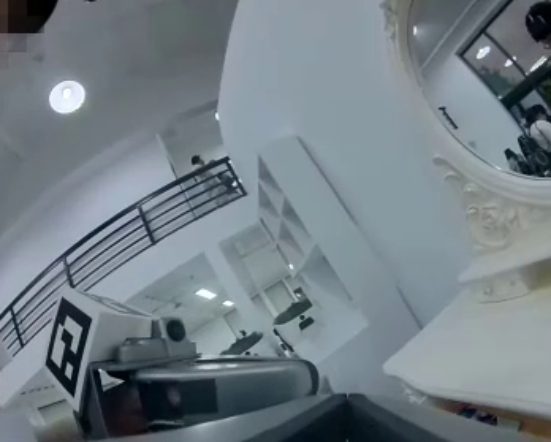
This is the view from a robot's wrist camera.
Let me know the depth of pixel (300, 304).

2420 millimetres

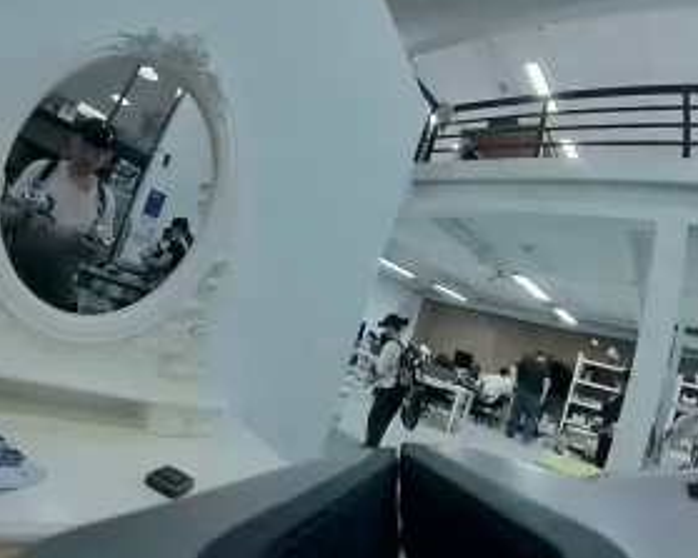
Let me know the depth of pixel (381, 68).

1224 millimetres

